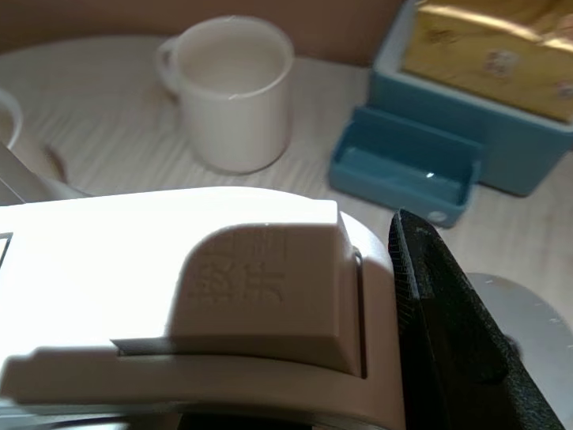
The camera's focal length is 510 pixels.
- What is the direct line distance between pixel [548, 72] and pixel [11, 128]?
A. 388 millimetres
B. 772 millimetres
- A
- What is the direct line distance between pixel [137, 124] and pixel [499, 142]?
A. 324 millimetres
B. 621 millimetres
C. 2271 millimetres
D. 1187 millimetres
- A
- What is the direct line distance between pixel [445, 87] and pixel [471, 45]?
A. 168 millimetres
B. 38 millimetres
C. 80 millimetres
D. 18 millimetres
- B
